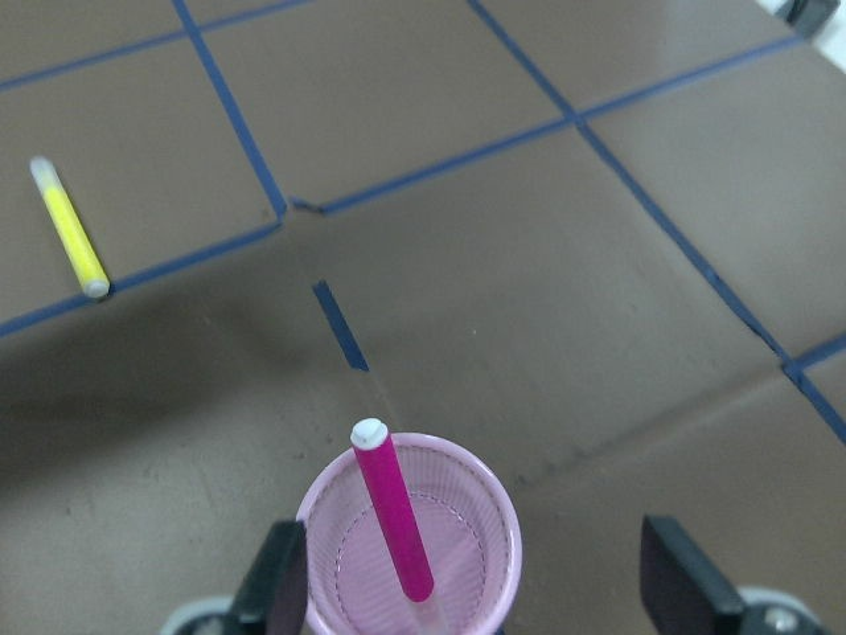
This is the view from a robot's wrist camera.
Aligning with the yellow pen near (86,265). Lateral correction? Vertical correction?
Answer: Left: 23.7 centimetres, then up: 7.0 centimetres.
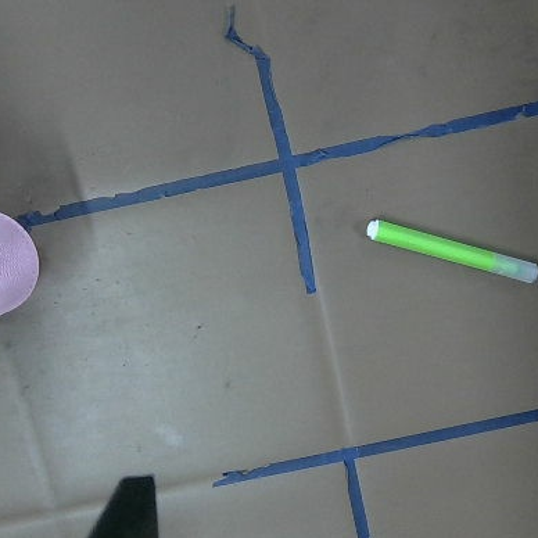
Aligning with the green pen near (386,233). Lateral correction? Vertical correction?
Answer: Right: 5.0 centimetres, then up: 4.4 centimetres.
